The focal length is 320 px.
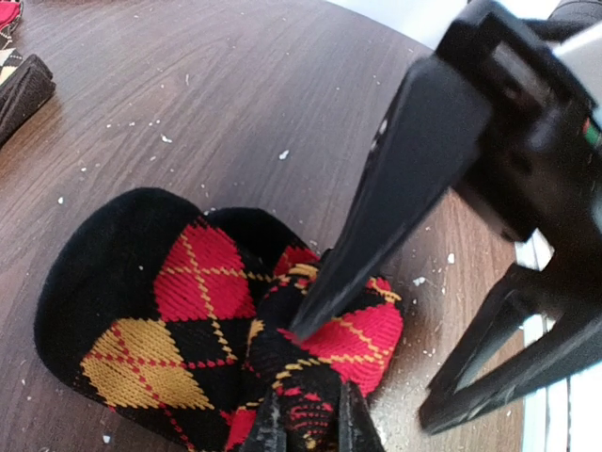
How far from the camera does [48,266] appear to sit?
0.104 meters

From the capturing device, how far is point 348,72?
0.843ft

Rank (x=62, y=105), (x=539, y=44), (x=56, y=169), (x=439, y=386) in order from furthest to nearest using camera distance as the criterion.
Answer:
(x=62, y=105) → (x=56, y=169) → (x=439, y=386) → (x=539, y=44)

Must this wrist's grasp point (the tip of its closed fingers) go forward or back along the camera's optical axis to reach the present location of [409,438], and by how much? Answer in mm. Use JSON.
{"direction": "forward", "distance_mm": 21}

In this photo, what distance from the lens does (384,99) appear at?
0.822 ft

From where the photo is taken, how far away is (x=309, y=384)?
0.077 meters

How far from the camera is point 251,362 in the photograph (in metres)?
0.090

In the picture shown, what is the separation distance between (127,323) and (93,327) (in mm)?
12

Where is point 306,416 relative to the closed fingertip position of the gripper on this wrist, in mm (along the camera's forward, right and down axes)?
(-23, -2, -7)

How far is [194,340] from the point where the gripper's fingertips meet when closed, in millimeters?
44

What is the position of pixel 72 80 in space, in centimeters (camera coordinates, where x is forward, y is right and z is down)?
(16.1, -16.6, -10.8)

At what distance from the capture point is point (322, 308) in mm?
79

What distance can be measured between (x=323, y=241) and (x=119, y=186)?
0.105 m

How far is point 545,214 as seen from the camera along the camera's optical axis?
73 mm

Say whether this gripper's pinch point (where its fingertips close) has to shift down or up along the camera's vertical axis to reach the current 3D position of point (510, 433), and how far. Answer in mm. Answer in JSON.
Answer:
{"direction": "down", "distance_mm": 57}

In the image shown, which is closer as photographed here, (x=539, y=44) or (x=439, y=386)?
(x=539, y=44)

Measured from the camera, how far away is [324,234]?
6.19 inches

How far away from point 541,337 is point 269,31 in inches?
12.44

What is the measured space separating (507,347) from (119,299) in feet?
0.647

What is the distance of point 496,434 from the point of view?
124 mm

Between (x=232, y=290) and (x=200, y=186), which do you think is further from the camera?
(x=200, y=186)

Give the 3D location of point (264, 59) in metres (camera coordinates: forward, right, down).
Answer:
(0.229, -0.036, -0.142)

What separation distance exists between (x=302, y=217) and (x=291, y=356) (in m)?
0.086

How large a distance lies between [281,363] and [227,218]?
65mm

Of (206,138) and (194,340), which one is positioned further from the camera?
(206,138)

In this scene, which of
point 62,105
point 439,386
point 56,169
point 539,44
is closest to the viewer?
point 539,44

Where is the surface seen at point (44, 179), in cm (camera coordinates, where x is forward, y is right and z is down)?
(12.2, -13.7, -2.9)
